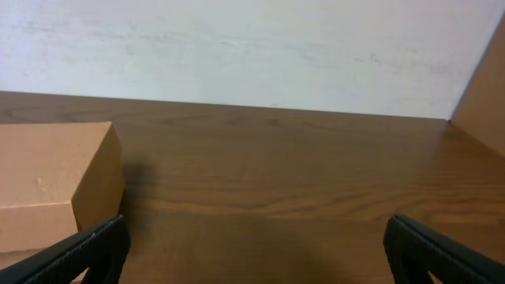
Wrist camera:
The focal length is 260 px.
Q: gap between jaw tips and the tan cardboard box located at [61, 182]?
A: ~18.1 cm.
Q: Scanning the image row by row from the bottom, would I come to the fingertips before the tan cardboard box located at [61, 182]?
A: Yes.
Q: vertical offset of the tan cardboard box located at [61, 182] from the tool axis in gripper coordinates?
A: 4.1 cm down.
